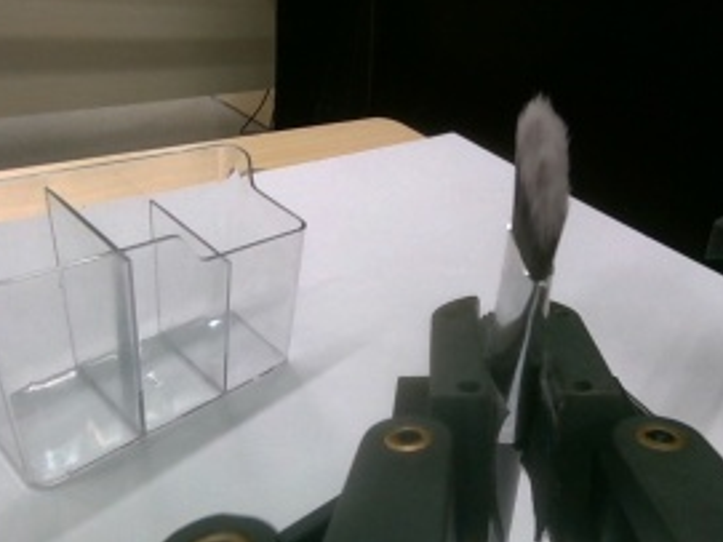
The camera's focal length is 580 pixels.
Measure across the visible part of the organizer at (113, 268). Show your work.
True size ≈ 11.3 cm
Opposite edges: (85, 168), (174, 419)
Size in pixels = √((174 - 85)² + (419 - 168)²) = 266 px
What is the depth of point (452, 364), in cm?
8.5
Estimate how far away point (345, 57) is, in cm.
142.0
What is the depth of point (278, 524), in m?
0.24
